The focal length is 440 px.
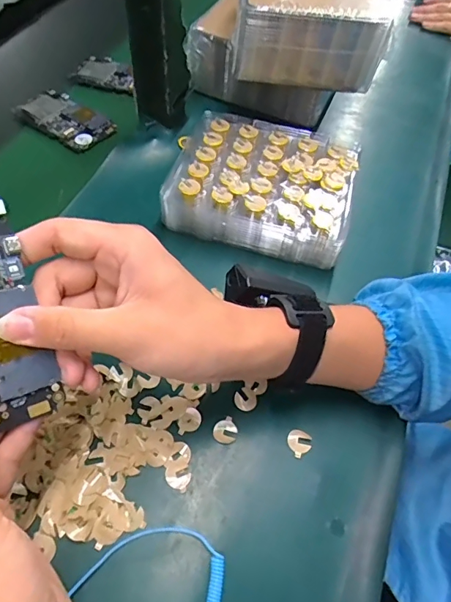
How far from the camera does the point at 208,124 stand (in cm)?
47.2

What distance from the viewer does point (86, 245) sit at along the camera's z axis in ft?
0.822

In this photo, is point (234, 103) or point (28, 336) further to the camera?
point (234, 103)

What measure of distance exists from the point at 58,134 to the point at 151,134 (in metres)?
0.117

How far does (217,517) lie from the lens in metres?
0.296

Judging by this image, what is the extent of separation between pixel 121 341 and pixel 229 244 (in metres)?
0.218

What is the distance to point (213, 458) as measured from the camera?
0.317 meters

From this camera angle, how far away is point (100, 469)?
304mm

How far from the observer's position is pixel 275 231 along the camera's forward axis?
1.314 feet

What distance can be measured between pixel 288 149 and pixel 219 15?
0.872 feet

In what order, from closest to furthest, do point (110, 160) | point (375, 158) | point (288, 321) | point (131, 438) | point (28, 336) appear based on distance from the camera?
1. point (28, 336)
2. point (288, 321)
3. point (131, 438)
4. point (110, 160)
5. point (375, 158)

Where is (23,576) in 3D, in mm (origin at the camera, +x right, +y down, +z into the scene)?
(-82, 112, 179)

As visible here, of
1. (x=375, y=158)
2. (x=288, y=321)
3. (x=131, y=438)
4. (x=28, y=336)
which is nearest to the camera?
(x=28, y=336)

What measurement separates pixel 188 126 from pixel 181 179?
159 millimetres

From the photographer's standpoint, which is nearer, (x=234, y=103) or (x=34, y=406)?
(x=34, y=406)

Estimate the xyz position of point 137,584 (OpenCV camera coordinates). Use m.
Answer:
(-0.054, 0.175, 0.272)

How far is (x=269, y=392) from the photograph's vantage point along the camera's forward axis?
0.345 metres

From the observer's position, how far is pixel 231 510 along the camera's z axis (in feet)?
0.982

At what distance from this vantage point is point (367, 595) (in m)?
0.276

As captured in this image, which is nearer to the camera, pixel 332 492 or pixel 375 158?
pixel 332 492

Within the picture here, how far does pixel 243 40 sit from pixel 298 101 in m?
0.128

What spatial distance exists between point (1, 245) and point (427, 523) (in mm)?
445

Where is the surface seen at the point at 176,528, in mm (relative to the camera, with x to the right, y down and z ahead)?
(-32, 149, 288)
